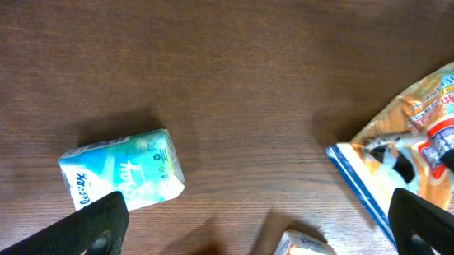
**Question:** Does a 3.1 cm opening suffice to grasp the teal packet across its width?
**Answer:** No

